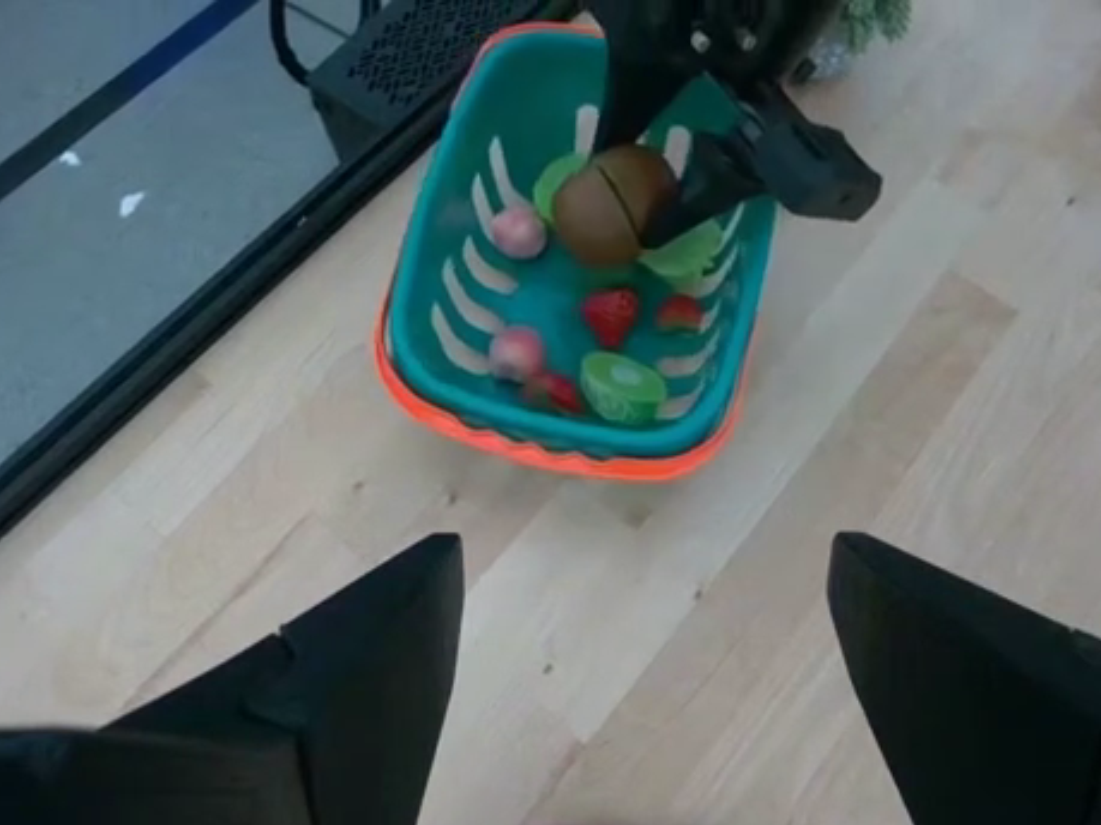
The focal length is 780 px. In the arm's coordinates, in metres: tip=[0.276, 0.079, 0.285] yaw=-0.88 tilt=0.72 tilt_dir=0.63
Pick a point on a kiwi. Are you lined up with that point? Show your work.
Kiwi: at (615, 202)
Going straight down, the gripper lands at: (577, 694)
Gap right in the picture ≈ 0.015 m
Gap up in the picture ≈ 0.221 m
Picture right, in the arm's axes = (cos(yaw), sin(yaw)) = (cos(-0.88), sin(-0.88)) = (0.637, -0.771)
Picture up, in the arm's axes = (-sin(yaw), cos(yaw)) = (0.771, 0.637)
Move = gap right · picture right + gap up · picture up = 0.015 · (0.637, -0.771) + 0.221 · (0.771, 0.637) = (0.180, 0.129) m
Target = tip + move = (0.276, 0.079) + (0.180, 0.129) = (0.456, 0.208) m
Length of the move = √(0.180² + 0.129²) = 0.221 m
Lined up (within 0.02 m)? 0.221 ≥ 0.02, so no
